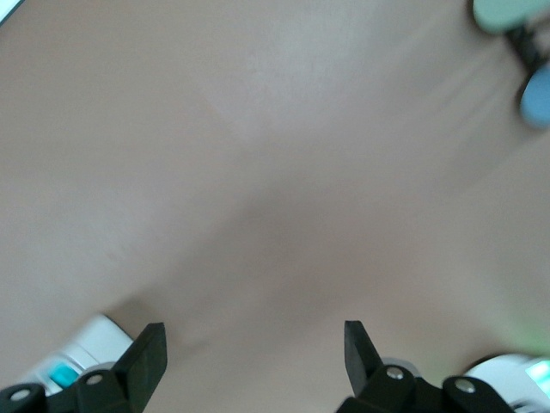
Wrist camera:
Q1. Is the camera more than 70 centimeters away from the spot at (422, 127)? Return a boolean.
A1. false

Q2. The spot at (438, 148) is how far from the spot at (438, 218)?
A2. approximately 11.9 centimeters

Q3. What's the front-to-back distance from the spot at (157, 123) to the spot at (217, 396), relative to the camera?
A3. approximately 15.7 centimeters

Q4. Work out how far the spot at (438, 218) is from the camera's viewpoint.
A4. approximately 55.8 centimeters

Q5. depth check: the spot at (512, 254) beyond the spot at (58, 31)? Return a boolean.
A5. true

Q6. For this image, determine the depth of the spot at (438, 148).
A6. approximately 52.2 centimeters

